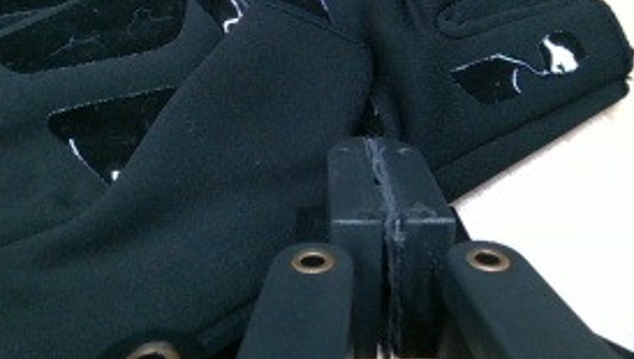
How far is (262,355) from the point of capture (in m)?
0.051

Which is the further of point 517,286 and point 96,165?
point 96,165

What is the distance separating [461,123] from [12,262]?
0.102 m

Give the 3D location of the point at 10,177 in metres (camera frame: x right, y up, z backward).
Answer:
(-0.070, 0.001, -0.115)

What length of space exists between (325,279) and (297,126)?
62 millimetres

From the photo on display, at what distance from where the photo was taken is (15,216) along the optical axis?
0.110m

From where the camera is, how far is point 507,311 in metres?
0.058

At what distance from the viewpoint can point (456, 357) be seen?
69mm

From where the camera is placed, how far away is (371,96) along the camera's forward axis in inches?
5.09

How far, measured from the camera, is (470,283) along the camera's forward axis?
63 millimetres

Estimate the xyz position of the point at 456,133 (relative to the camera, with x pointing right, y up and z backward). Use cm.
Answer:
(3.3, 1.1, -11.7)

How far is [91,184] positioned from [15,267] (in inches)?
0.89

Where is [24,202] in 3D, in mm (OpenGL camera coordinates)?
(-65, -5, -112)

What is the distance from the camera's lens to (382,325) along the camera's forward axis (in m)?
0.075

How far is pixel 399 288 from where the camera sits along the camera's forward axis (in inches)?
2.95

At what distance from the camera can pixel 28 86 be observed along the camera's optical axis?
0.123 m

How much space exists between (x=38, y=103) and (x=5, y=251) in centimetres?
3.7

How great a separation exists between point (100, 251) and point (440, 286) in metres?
0.071

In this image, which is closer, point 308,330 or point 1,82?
point 308,330

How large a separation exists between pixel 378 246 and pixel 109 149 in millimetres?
76

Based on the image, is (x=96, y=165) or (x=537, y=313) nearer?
(x=537, y=313)
